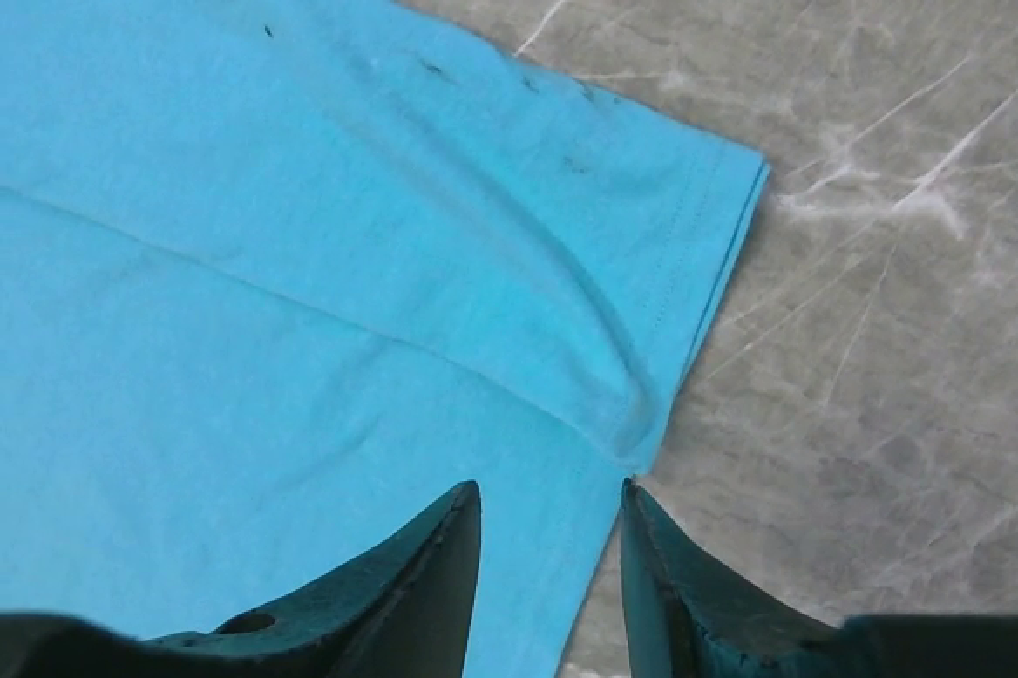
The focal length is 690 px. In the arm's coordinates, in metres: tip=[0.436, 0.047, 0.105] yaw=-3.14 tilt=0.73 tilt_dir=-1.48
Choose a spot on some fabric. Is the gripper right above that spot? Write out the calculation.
Fabric: at (342, 262)
Spot straight below the gripper: (580, 429)
Error right in the picture ≈ -0.081 m
Error up in the picture ≈ 0.057 m
Picture right, in the arm's axes = (cos(yaw), sin(yaw)) = (cos(-3.14), sin(-3.14)) = (-1.000, -0.002)
Picture up, in the arm's axes = (-sin(yaw), cos(yaw)) = (0.002, -1.000)
Move = error right * picture right + error up * picture up = -0.081 * (-1.000, -0.002) + 0.057 * (0.002, -1.000) = (0.081, -0.057) m
Target = tip + move = (0.436, 0.047) + (0.081, -0.057) = (0.517, -0.010) m
Distance to move = sqrt(0.081^2 + (-0.057)^2) = 0.099 m
Lined up (within 0.02 m)? 0.099 >= 0.02, so no
